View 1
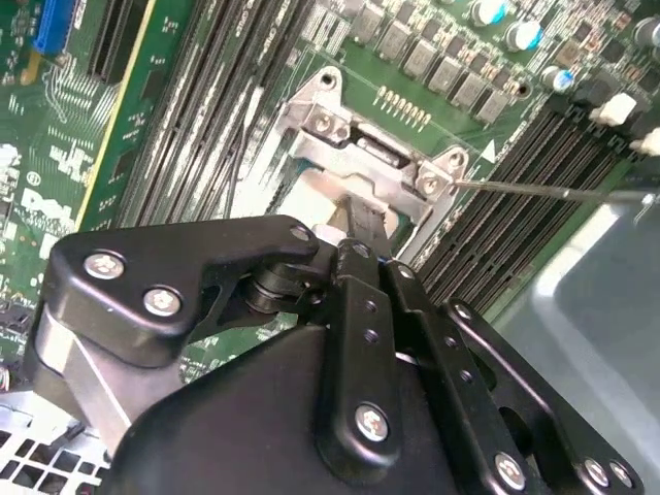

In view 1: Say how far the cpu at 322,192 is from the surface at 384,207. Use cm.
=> That's roughly 2.5 cm.
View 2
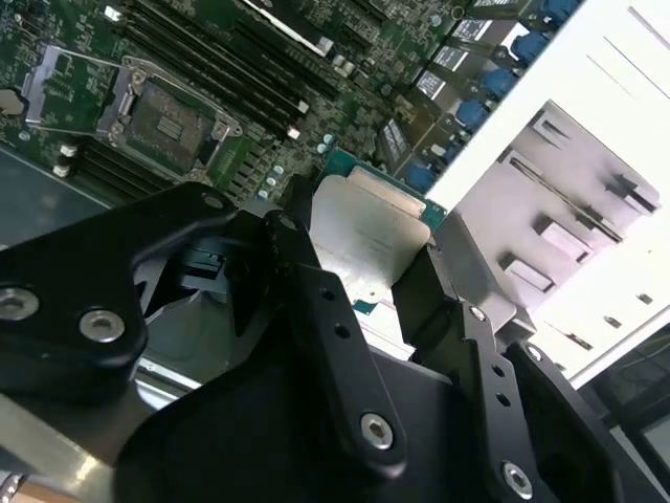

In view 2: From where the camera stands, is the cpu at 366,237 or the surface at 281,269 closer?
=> the surface at 281,269
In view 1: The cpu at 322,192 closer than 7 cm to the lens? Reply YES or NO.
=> NO.
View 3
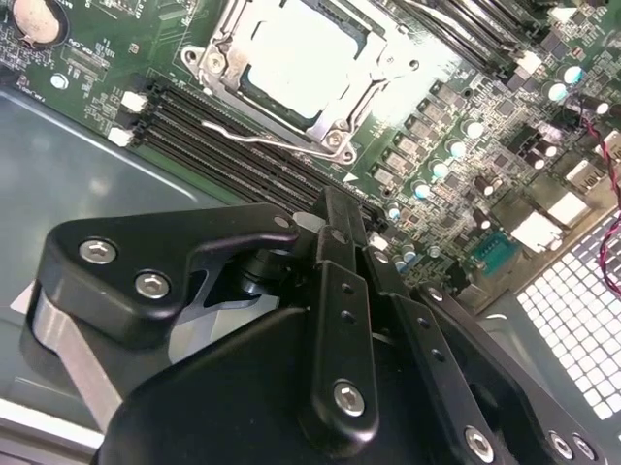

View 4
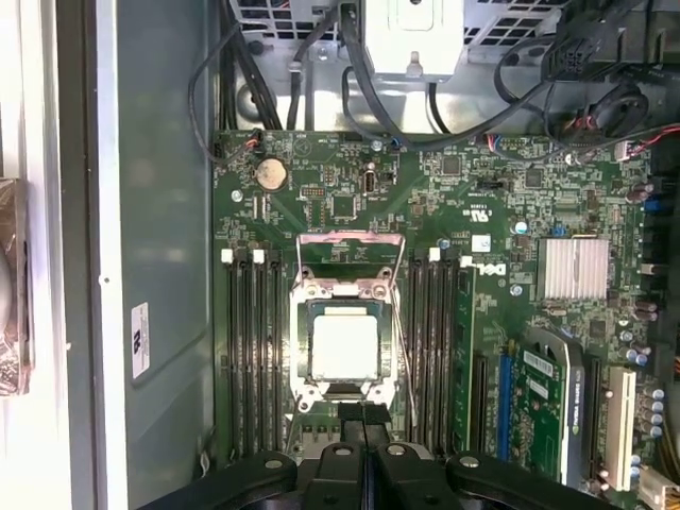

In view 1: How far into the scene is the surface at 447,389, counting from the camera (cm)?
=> It's 7.9 cm away.
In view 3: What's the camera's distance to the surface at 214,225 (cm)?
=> 9.5 cm.
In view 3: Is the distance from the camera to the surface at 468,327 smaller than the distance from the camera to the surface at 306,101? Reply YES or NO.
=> YES.
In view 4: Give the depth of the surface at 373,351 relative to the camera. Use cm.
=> About 29.1 cm.
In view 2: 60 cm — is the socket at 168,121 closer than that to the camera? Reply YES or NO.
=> YES.
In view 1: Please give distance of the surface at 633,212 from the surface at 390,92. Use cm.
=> ~10.6 cm
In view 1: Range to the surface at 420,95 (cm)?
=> I'd say 14.7 cm.
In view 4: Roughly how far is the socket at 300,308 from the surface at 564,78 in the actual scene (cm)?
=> Somewhere around 21.6 cm.
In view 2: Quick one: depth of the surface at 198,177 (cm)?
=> It's about 35.5 cm away.
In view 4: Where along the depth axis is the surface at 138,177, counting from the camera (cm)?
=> Close to 16.9 cm.
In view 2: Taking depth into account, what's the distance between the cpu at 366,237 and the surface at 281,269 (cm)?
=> roughly 5.6 cm
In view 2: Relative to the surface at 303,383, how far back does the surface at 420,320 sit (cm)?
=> Depth difference is 5.9 cm.
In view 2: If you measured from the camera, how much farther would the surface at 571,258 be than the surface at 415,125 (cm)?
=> 14.8 cm behind.
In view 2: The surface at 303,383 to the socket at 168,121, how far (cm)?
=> roughly 31.9 cm
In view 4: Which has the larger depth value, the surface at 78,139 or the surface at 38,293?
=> Farther: the surface at 38,293
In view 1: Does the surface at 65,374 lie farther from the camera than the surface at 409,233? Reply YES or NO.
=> NO.
